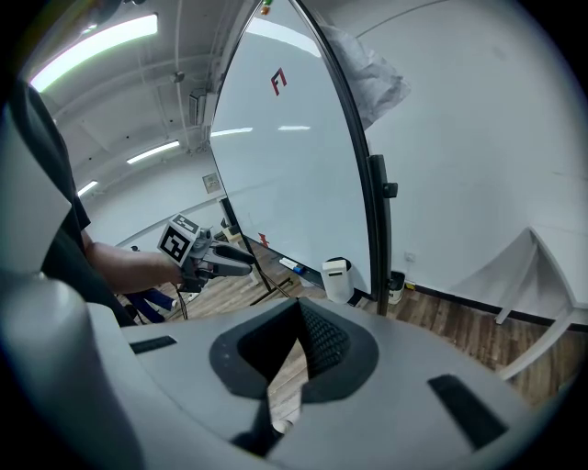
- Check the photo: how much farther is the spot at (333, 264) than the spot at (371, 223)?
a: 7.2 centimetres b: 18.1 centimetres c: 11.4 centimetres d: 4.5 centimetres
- a: 7.2 centimetres
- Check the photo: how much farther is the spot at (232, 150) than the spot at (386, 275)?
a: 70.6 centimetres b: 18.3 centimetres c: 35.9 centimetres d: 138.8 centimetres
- c: 35.9 centimetres
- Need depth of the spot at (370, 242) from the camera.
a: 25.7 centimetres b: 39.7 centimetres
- a: 25.7 centimetres
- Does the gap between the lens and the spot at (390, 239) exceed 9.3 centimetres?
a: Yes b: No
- a: Yes
